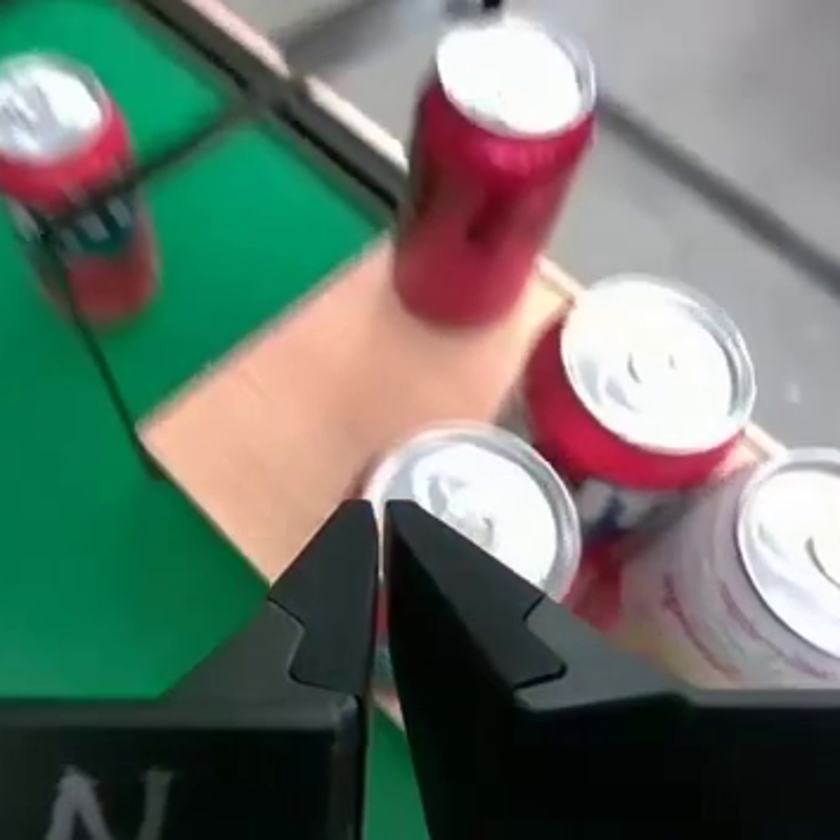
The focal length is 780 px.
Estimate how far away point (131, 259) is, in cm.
37.2
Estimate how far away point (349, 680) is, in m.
0.06
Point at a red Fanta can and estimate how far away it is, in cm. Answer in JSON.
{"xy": [53, 145], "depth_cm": 30.7}
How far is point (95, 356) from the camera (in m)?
0.40
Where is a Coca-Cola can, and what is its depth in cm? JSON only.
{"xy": [637, 370], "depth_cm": 21.4}
